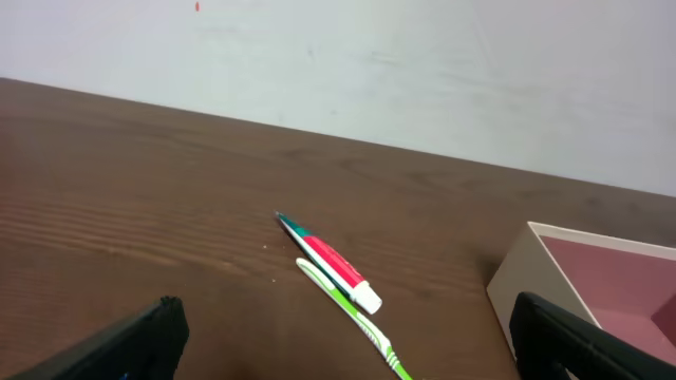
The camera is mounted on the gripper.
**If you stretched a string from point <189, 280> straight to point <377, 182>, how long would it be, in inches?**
11.8 in

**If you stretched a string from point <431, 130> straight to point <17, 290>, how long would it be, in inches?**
22.7 in

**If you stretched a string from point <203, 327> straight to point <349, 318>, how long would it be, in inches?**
4.7 in

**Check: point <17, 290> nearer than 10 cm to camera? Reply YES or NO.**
NO

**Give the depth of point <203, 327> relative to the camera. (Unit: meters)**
0.264 m

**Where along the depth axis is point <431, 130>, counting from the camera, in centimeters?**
61.9 cm

